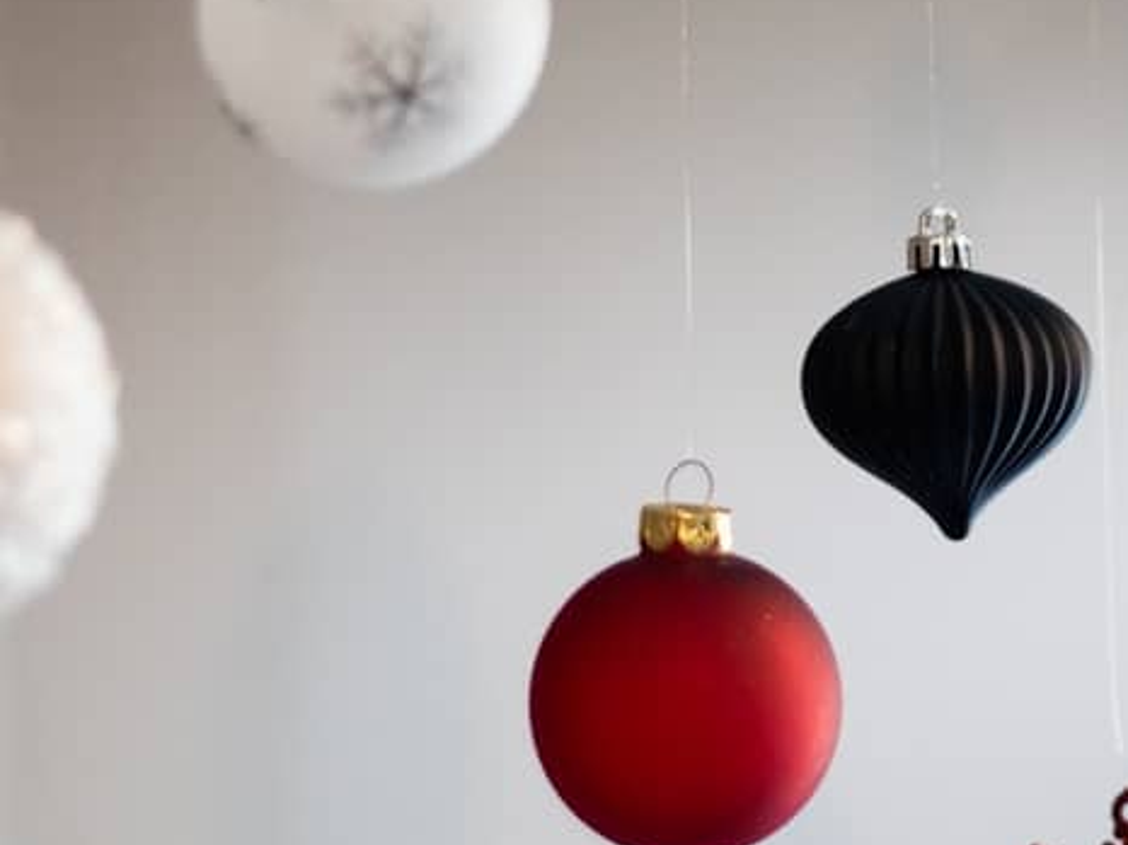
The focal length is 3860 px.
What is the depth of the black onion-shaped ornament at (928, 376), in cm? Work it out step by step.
Edges: (850, 301), (1041, 464)
Real span ≈ 13.3 cm
Span in the image = sqrt((1041 - 850)^2 + (464 - 301)^2) = 251 px
Distance from the camera = focal length * real span / span in the image = 3860 * 13.3 / 251 = 204.5 cm
